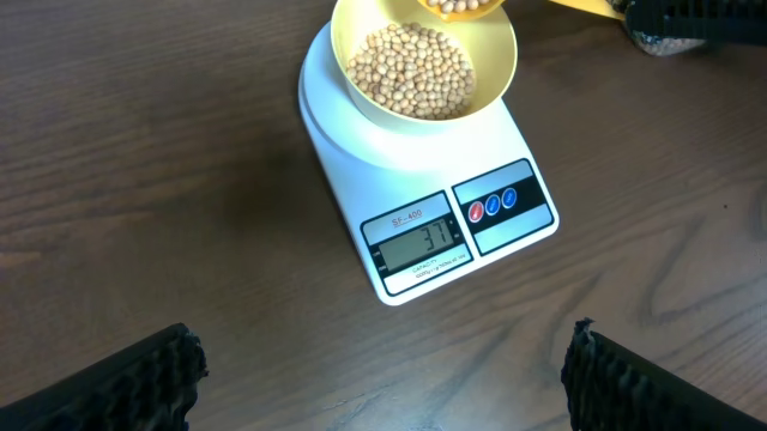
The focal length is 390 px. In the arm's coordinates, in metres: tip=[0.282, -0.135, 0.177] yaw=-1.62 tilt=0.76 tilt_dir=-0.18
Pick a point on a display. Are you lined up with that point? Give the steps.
Display: pixel (427, 238)
Going straight down, the gripper lands at: (351, 340)
Offset right in the image ≈ 0.050 m
Offset up in the image ≈ 0.071 m
Image right, in the arm's axes = (cos(yaw), sin(yaw)) = (cos(-1.62), sin(-1.62)) = (-0.049, -0.999)
Image up, in the arm's axes = (-sin(yaw), cos(yaw)) = (0.999, -0.049)
Move = offset right · image right + offset up · image up = 0.050 · (-0.049, -0.999) + 0.071 · (0.999, -0.049) = (0.068, -0.053) m
New position = tip + move = (0.282, -0.135) + (0.068, -0.053) = (0.350, -0.188) m
Distance to move = √(0.068² + (-0.053)²) = 0.086 m
Lined up (within 0.02 m)? 0.086 ≥ 0.02, so no
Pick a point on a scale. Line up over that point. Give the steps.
Scale: pixel (444, 196)
Going straight down, the gripper lands at: (351, 340)
Offset right in the image ≈ 0.062 m
Offset up in the image ≈ 0.100 m
Image right, in the arm's axes = (cos(yaw), sin(yaw)) = (cos(-1.62), sin(-1.62)) = (-0.049, -0.999)
Image up, in the arm's axes = (-sin(yaw), cos(yaw)) = (0.999, -0.049)
Move = offset right · image right + offset up · image up = 0.062 · (-0.049, -0.999) + 0.100 · (0.999, -0.049) = (0.097, -0.067) m
New position = tip + move = (0.282, -0.135) + (0.097, -0.067) = (0.379, -0.202) m
Distance to move = √(0.097² + (-0.067)²) = 0.118 m
Lined up before moving (within 0.02 m)? 0.118 ≥ 0.02, so no
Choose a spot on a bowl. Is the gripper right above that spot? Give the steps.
Bowl: pixel (485, 37)
Going straight down, the gripper lands at: (351, 340)
Offset right in the image ≈ 0.083 m
Offset up in the image ≈ 0.203 m
Image right, in the arm's axes = (cos(yaw), sin(yaw)) = (cos(-1.62), sin(-1.62)) = (-0.049, -0.999)
Image up, in the arm's axes = (-sin(yaw), cos(yaw)) = (0.999, -0.049)
Move = offset right · image right + offset up · image up = 0.083 · (-0.049, -0.999) + 0.203 · (0.999, -0.049) = (0.199, -0.093) m
New position = tip + move = (0.282, -0.135) + (0.199, -0.093) = (0.481, -0.228) m
Distance to move = √(0.199² + (-0.093)²) = 0.220 m
Lined up (within 0.02 m)? 0.220 ≥ 0.02, so no
